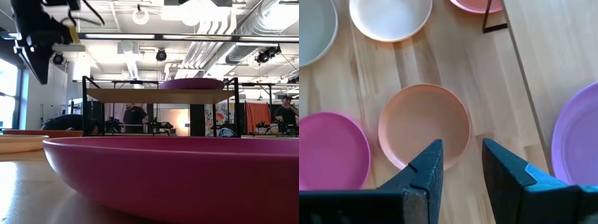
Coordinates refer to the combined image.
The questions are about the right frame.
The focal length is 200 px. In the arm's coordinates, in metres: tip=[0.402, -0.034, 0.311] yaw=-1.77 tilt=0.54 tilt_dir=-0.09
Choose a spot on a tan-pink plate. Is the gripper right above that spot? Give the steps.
Tan-pink plate: at (422, 124)
Where the gripper would land: (459, 148)
Offset right in the picture ≈ -0.076 m
Offset up in the picture ≈ 0.051 m
Picture right, in the arm's axes = (cos(yaw), sin(yaw)) = (cos(-1.77), sin(-1.77)) = (-0.198, -0.980)
Picture up, in the arm's axes = (-sin(yaw), cos(yaw)) = (0.980, -0.198)
Move = offset right × picture right + offset up × picture up = -0.076 × (-0.198, -0.980) + 0.051 × (0.980, -0.198) = (0.065, 0.064) m
Target = tip + move = (0.402, -0.034) + (0.065, 0.064) = (0.467, 0.030) m
Distance to move = √(0.065² + 0.064²) = 0.091 m
Lined up (within 0.02 m)? 0.091 ≥ 0.02, so no
